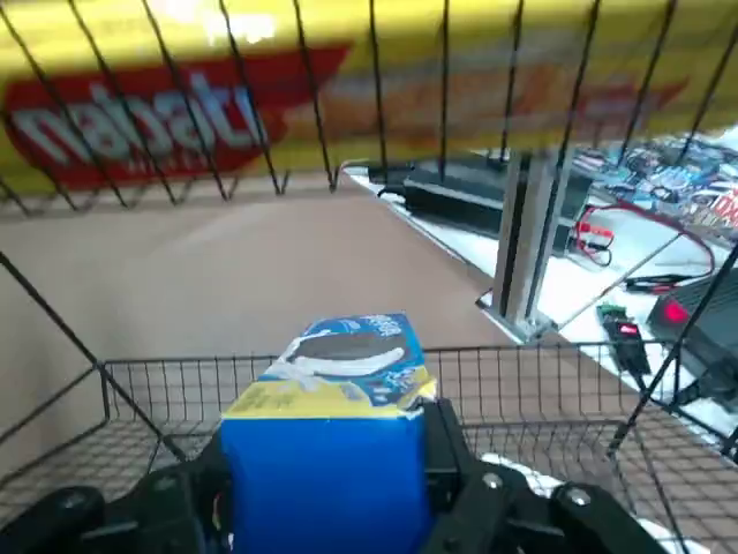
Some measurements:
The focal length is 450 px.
Give me the depth of point 551,88. Use m. 0.088 meters.
Depth to point 2,174, please. Use m. 0.106 meters.
How far off is point 695,163 from whoever took this picture? Use m. 0.683 meters.
Estimate the camera's range to point 126,218. Use m. 0.756 meters.
For this image, determine the depth of point 4,377. Use m. 0.530 meters.
